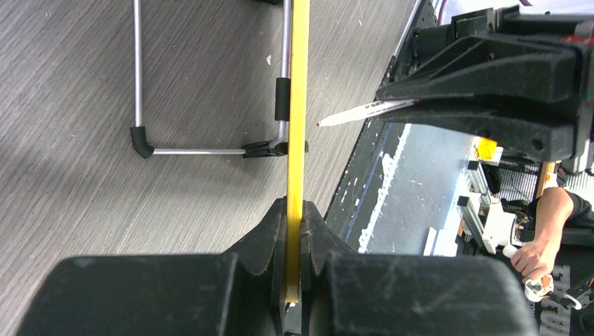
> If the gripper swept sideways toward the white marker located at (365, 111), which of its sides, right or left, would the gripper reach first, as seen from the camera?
Left
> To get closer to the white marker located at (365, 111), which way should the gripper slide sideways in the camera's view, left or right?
Right
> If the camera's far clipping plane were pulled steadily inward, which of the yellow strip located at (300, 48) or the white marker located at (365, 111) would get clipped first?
The white marker
